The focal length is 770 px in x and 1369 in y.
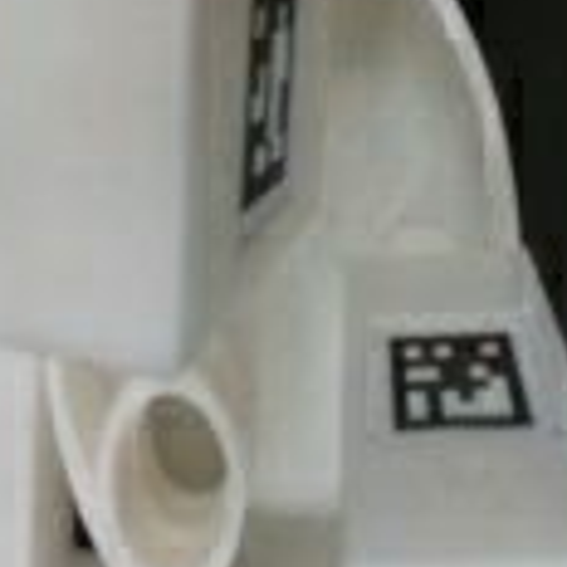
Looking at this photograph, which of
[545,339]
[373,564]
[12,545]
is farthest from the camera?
[12,545]

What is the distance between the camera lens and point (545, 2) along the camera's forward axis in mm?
177

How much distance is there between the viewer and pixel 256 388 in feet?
0.62

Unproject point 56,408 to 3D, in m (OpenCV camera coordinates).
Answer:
(-0.049, 0.015, 0.171)

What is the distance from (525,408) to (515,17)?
0.09 metres

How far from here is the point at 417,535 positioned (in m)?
0.09

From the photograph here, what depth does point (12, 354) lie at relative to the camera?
16.9cm

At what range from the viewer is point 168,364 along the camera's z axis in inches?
3.94

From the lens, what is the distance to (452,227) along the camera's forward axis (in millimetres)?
176

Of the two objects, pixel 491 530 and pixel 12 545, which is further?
pixel 12 545

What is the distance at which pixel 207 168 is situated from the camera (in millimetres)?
104

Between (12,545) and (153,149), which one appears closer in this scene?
(153,149)

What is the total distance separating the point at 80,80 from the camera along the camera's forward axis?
0.317 ft

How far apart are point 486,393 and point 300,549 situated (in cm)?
8.7

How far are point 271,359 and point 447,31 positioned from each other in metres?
0.06

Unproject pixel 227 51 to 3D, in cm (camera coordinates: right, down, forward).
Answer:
(-0.8, -1.8, 10.6)

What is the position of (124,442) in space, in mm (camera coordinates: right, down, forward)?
(-35, 20, 174)

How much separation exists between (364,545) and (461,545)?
12 millimetres

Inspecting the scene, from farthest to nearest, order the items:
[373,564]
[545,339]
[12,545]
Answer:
1. [12,545]
2. [545,339]
3. [373,564]

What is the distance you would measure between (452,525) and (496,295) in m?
0.05

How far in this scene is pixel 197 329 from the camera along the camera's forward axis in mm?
105

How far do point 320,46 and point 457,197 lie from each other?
45 mm

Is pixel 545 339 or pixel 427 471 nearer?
pixel 427 471
